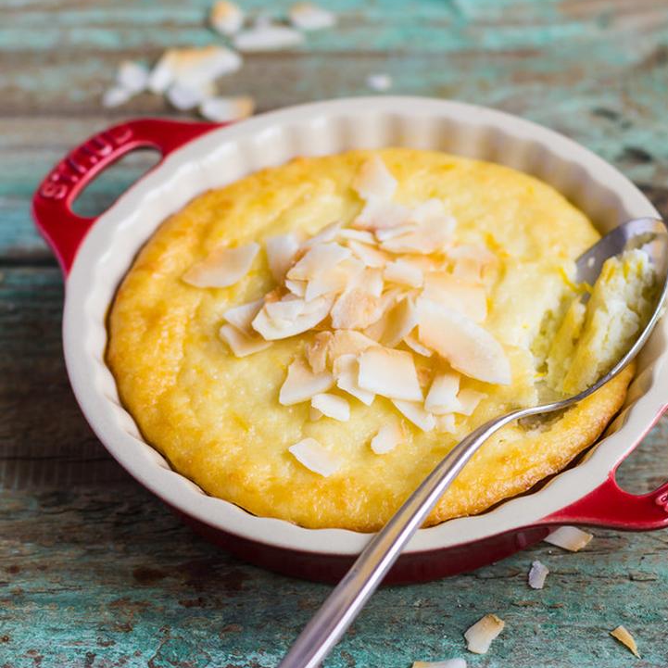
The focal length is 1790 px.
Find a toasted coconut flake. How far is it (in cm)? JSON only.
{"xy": [461, 343], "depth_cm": 41.9}
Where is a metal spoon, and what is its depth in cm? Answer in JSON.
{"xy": [440, 482], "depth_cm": 38.7}
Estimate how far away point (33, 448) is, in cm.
44.8
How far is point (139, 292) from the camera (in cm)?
44.8
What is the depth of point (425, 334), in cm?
41.8
